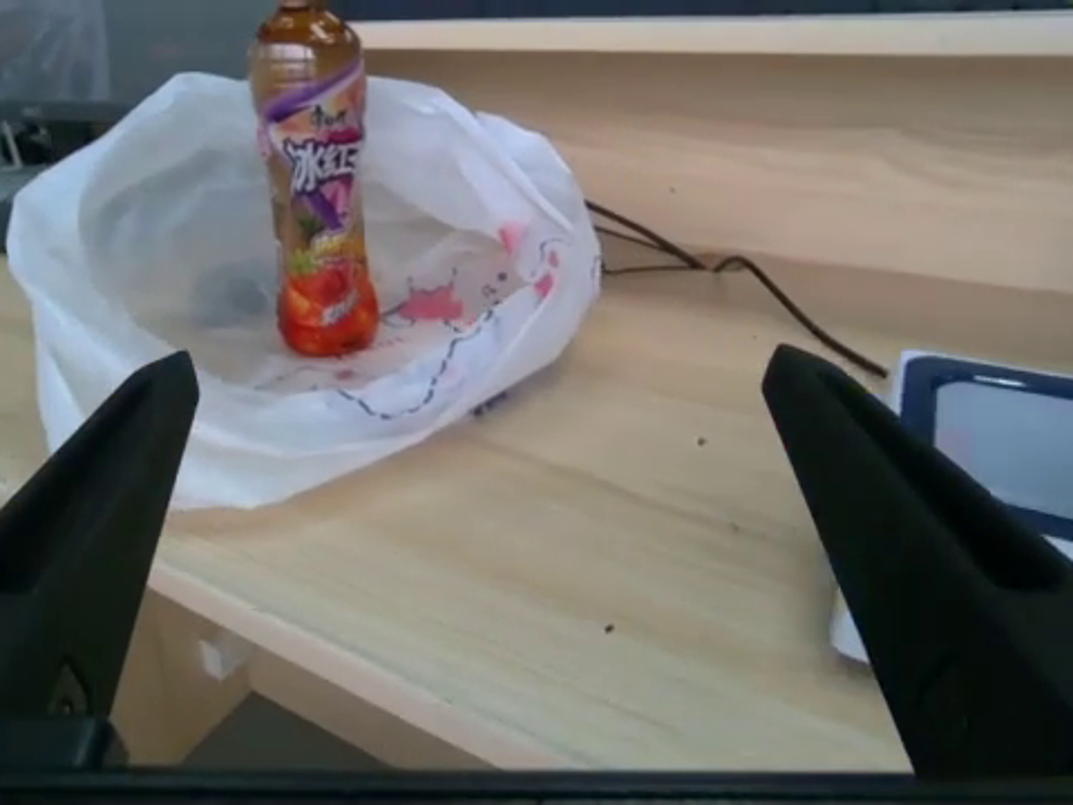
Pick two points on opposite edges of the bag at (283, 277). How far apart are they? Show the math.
Real size ≈ 31.8 cm
Endpoints: (34, 328), (586, 216)
Apparent size = sqrt((586 - 34)^2 + (328 - 216)^2) = 563 px
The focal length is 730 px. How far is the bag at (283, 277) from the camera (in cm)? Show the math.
Distance = focal length * real size / apparent size = 730 * 31.8 / 563 = 41.2 cm
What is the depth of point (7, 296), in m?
0.576
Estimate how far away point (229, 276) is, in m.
0.510
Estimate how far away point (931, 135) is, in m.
0.521
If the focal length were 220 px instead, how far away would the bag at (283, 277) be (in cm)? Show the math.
Distance = focal length * real size / apparent size = 220 * 31.8 / 563 = 12.4 cm
